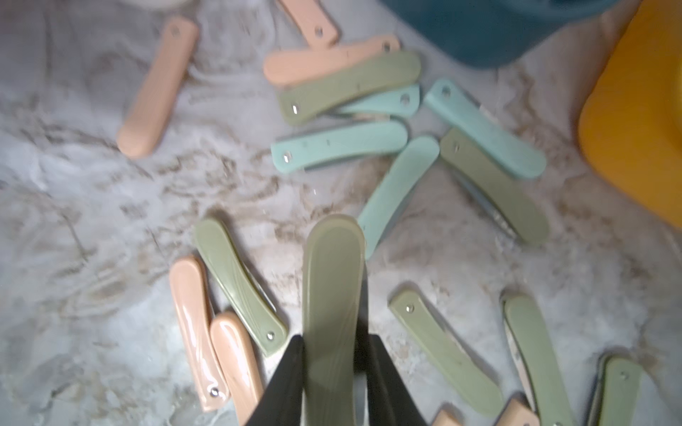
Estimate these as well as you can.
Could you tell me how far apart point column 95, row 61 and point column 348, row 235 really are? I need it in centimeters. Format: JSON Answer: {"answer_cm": 23.2}
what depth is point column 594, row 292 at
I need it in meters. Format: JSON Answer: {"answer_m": 0.176}
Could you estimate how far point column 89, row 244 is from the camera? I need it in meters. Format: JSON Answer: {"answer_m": 0.174}
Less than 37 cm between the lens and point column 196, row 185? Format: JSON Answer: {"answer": true}
